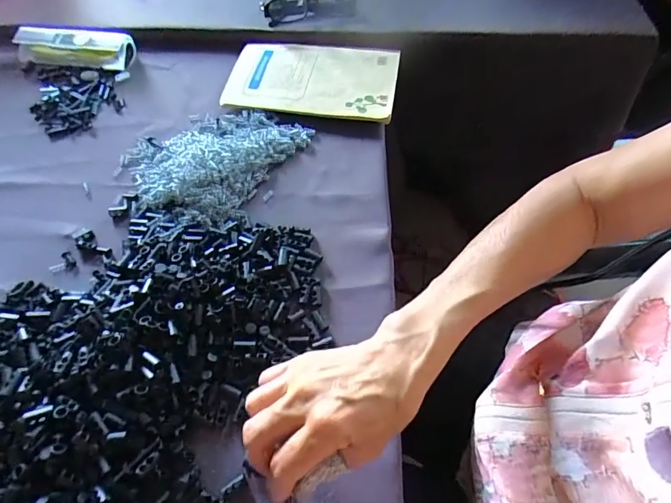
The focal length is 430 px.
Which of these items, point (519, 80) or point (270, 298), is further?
point (519, 80)

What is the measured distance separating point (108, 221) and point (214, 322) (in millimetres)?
180

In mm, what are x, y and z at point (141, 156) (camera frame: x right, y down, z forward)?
(-223, -109, 485)

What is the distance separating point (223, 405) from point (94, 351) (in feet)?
0.34

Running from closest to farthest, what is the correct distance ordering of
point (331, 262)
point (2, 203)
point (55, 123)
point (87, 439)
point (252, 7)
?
1. point (87, 439)
2. point (331, 262)
3. point (2, 203)
4. point (55, 123)
5. point (252, 7)

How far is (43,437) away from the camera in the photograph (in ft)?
1.00

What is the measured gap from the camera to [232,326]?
36.1cm

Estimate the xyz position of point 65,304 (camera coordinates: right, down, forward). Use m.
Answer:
(-0.244, 0.048, 0.384)

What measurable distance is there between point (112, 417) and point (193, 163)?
0.25m

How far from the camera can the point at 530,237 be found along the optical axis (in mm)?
336

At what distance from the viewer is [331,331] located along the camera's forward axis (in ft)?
1.22

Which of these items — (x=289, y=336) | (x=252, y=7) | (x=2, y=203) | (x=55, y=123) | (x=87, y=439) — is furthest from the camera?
(x=252, y=7)

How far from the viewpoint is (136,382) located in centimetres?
32.1

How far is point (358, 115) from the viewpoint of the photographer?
0.51 meters

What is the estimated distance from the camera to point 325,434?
0.25 metres

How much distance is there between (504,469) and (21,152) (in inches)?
23.34

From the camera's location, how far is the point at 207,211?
434 mm

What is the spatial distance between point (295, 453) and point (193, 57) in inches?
21.05

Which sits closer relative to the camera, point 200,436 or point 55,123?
point 200,436

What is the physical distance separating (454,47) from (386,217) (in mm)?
288

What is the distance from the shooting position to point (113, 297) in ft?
1.21

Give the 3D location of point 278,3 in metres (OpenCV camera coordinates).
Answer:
(-0.081, -0.349, 0.592)

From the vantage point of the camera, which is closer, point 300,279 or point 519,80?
point 300,279
